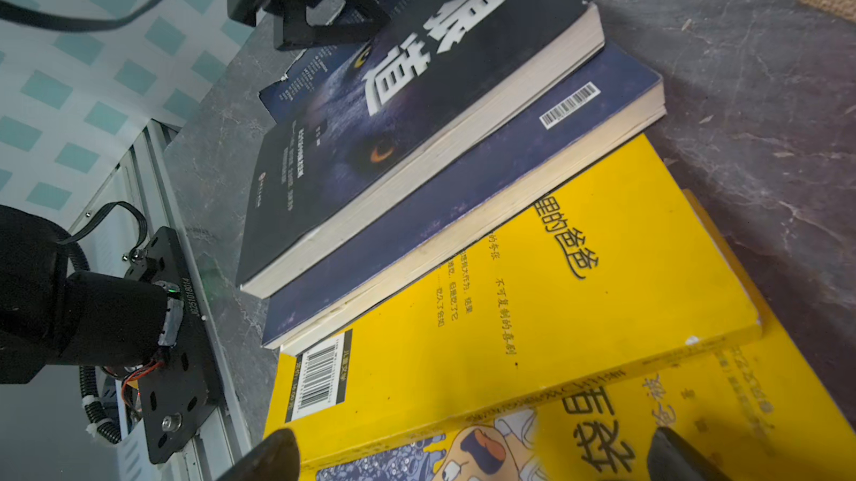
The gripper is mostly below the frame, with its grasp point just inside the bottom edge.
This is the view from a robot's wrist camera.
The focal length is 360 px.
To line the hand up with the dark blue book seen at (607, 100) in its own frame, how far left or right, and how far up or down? It's 2.0 in to the right and 2.9 in up in the gripper's frame.
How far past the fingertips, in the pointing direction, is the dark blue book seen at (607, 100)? That'd be 3.6 in.
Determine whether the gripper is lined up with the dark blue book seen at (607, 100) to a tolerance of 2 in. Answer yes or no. No.
